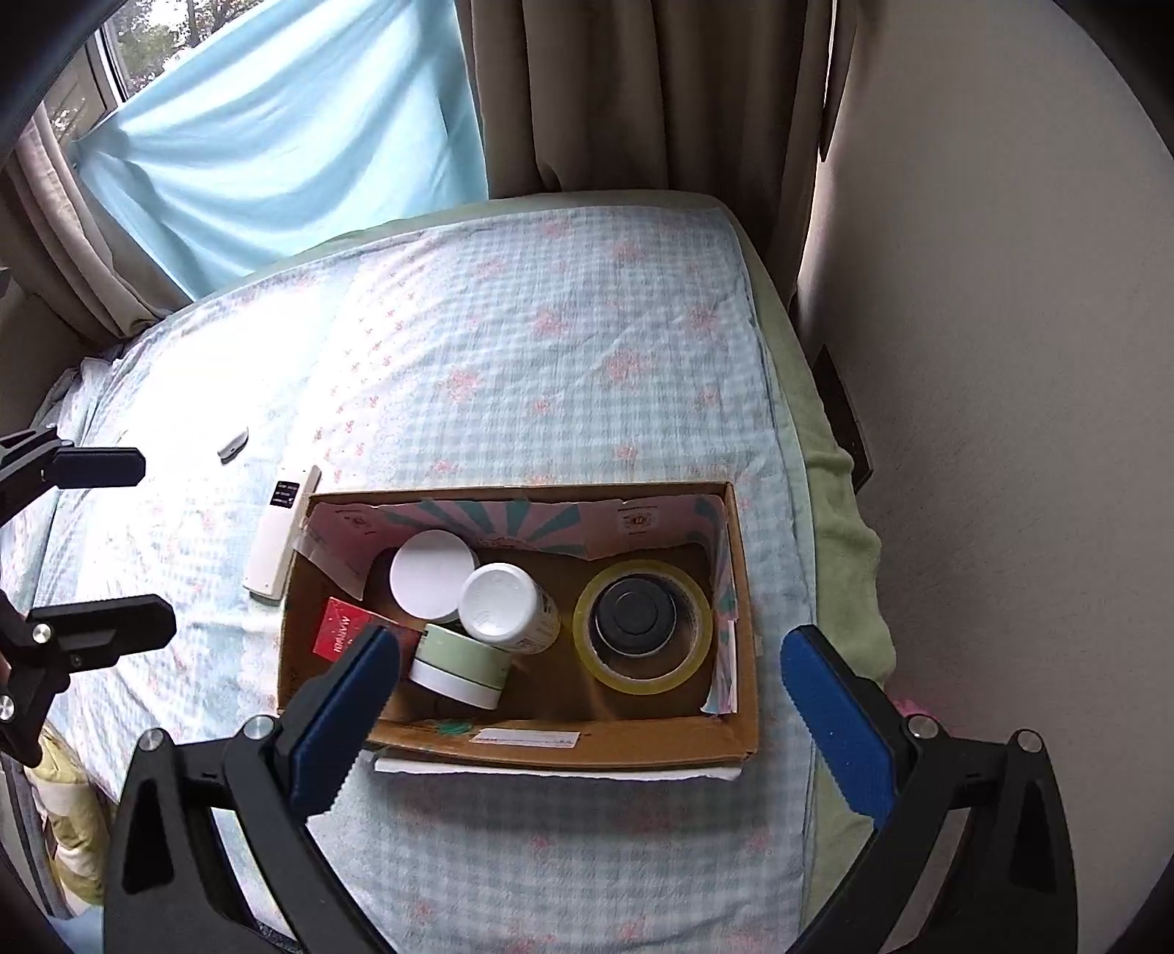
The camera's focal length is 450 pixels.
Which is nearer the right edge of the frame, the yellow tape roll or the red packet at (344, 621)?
the yellow tape roll
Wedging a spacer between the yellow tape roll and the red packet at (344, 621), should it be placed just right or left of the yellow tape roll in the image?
left
